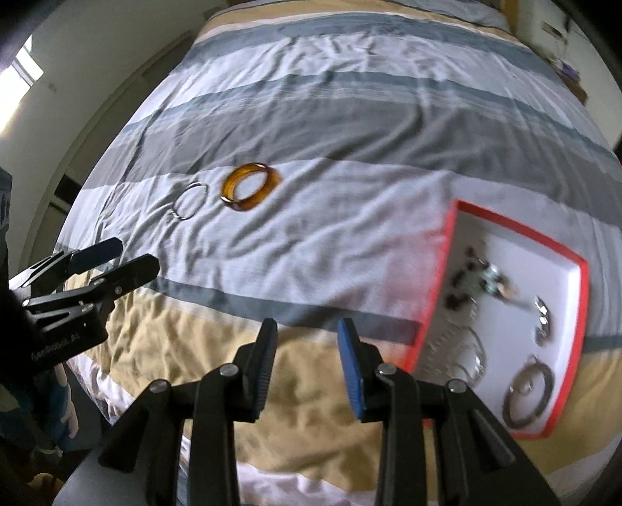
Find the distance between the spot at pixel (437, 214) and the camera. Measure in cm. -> 23.1
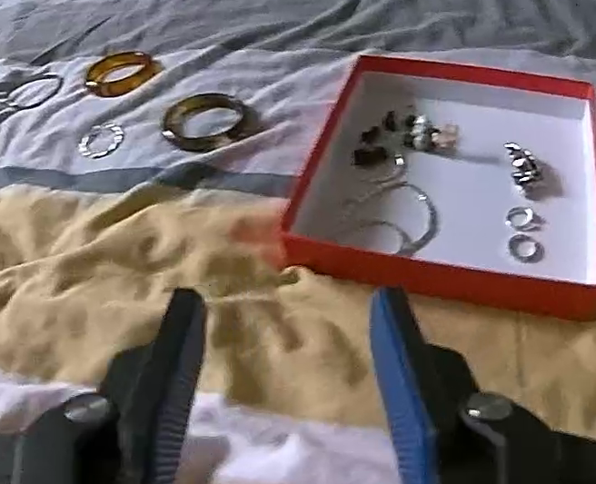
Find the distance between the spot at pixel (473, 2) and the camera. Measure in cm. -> 57.1
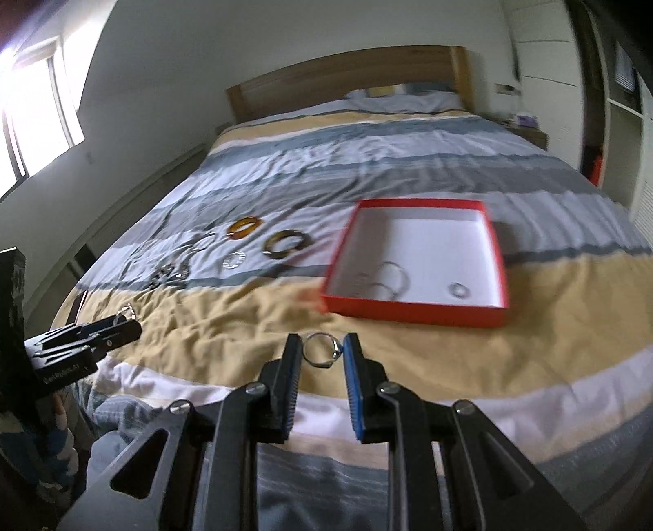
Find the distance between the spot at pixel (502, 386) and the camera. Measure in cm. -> 17.0
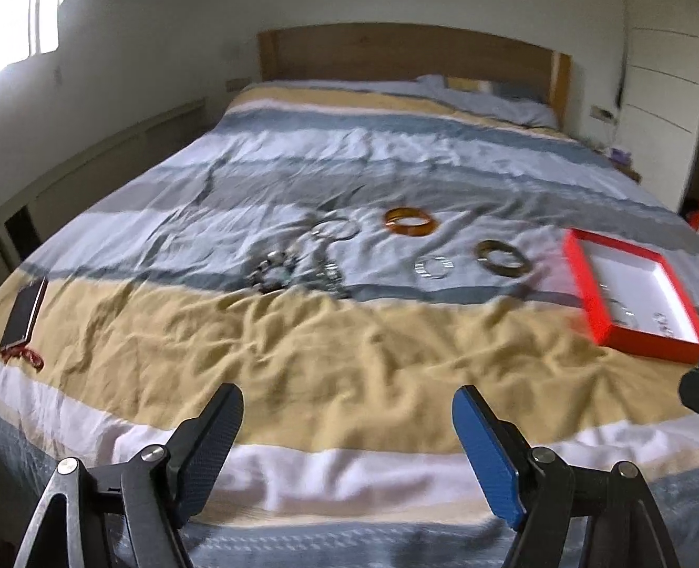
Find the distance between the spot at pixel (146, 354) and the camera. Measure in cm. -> 27.9
